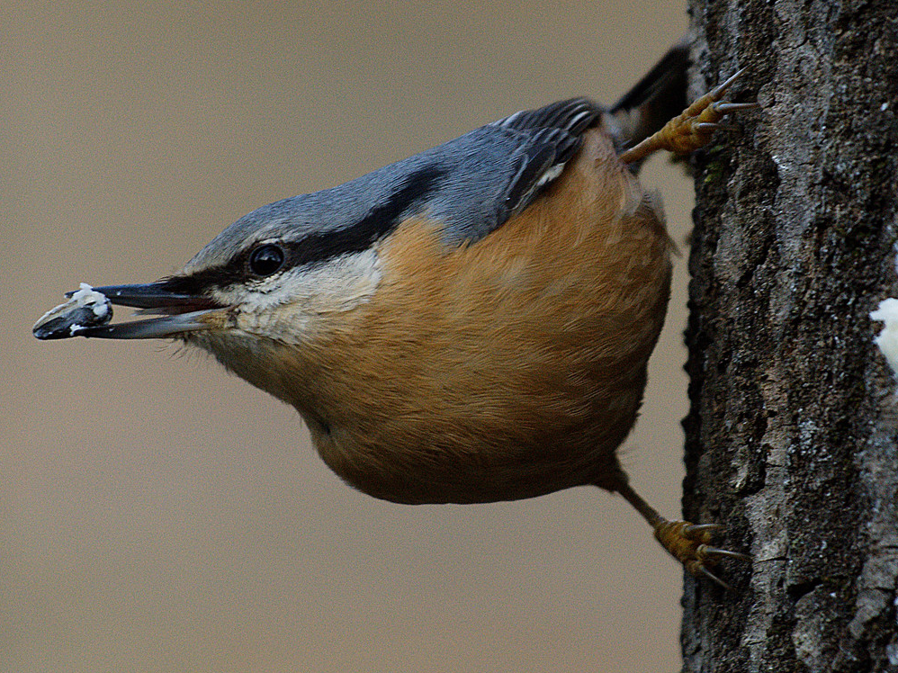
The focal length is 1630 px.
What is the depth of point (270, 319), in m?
0.262
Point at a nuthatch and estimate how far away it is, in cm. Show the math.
Position in the image: (455, 308)
Endpoints: (41, 336), (665, 266)
Size in pixels = √((665 − 41)² + (336 − 266)²) = 628 px
True size ≈ 9.8 cm
Depth = focal length × true size / size in pixels = 1630 × 9.8 / 628 = 25.4 cm
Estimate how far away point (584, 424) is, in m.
0.248
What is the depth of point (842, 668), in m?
0.197
